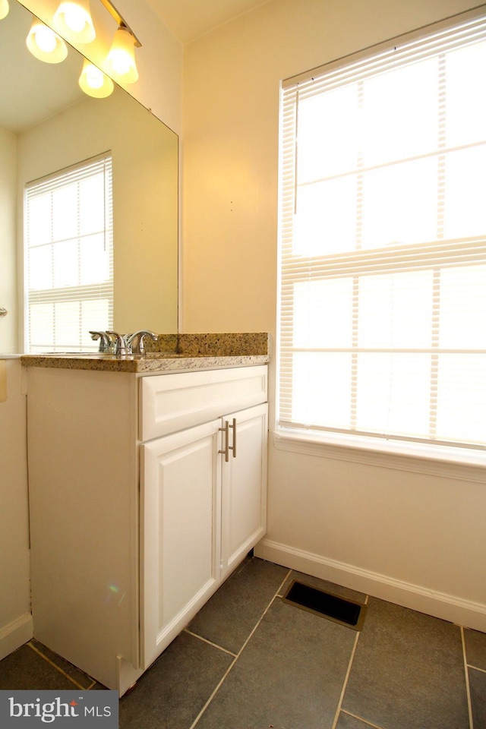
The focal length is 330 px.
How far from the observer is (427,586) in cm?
127

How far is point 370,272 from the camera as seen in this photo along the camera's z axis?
136 centimetres

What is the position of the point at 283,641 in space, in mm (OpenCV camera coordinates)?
(140, 954, 1135)

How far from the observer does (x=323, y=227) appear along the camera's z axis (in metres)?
1.45

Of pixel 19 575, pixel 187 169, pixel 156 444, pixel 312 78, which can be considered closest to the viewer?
pixel 156 444

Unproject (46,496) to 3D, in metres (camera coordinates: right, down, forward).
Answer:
(-0.64, 0.43, 1.08)

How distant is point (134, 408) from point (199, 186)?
4.55ft

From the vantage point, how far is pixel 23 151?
1093 mm

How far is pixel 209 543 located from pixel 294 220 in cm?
138

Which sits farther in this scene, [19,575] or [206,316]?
[206,316]

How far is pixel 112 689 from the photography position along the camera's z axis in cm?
95

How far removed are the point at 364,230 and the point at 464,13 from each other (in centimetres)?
78

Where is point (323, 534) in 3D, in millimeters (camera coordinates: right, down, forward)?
(359, 753, 1462)

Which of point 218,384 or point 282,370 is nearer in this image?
point 218,384

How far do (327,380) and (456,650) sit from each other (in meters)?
1.02

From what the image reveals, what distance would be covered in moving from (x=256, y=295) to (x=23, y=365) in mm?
992

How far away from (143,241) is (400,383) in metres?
1.35

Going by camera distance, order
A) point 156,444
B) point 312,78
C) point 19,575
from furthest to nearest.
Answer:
point 312,78
point 19,575
point 156,444

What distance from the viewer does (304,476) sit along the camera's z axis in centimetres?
150

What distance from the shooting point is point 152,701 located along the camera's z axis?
929 millimetres

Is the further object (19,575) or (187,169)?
(187,169)

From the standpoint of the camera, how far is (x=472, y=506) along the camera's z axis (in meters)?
1.20

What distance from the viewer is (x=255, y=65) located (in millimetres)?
1562
